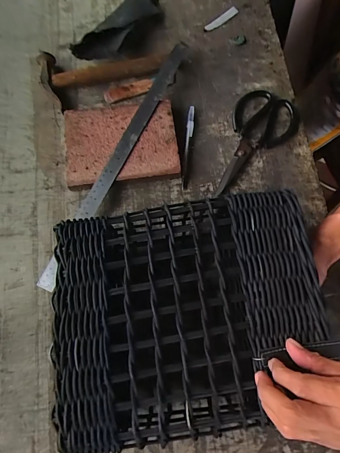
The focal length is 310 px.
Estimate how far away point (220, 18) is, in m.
0.589
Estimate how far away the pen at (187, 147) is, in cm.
51.1
